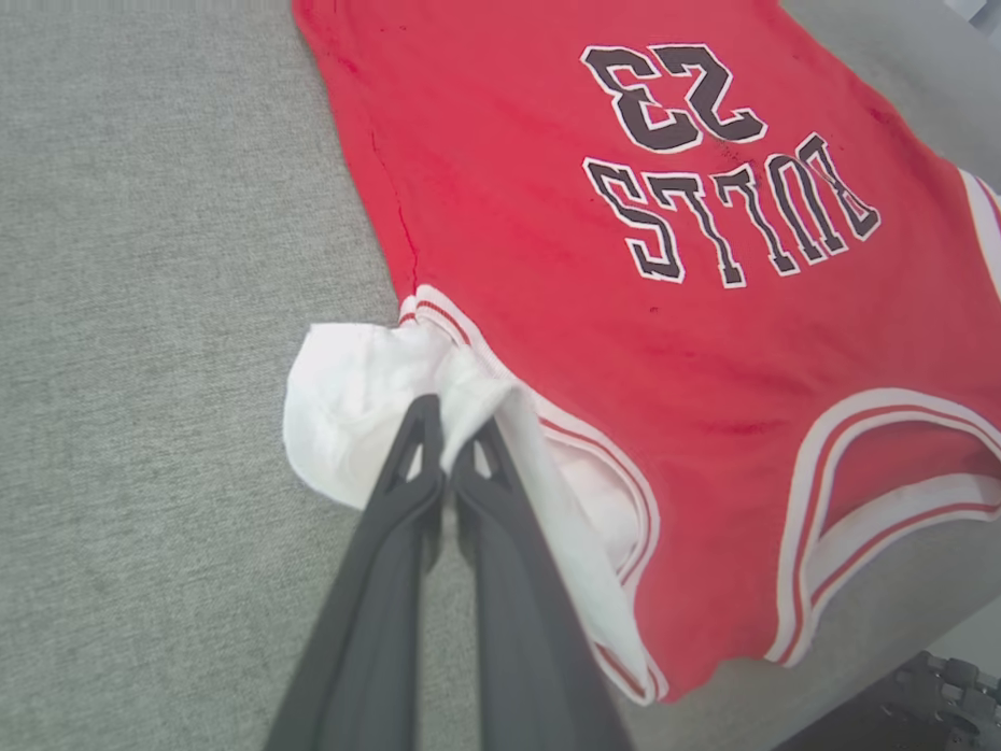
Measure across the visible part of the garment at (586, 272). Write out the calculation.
Actual span: about 32.0 cm
Edge pixels: (329, 91), (939, 522)
Span in pixels = sqrt((939 - 329)^2 + (522 - 91)^2) = 747 px
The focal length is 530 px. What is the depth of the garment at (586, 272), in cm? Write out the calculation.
Distance = focal length * actual span / span in pixels = 530 * 32.0 / 747 = 22.7 cm
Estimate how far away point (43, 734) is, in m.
0.133
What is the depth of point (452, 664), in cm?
16.3
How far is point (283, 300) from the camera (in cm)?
18.9
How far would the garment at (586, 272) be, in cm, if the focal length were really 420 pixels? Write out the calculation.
Distance = focal length * actual span / span in pixels = 420 * 32.0 / 747 = 18.0 cm
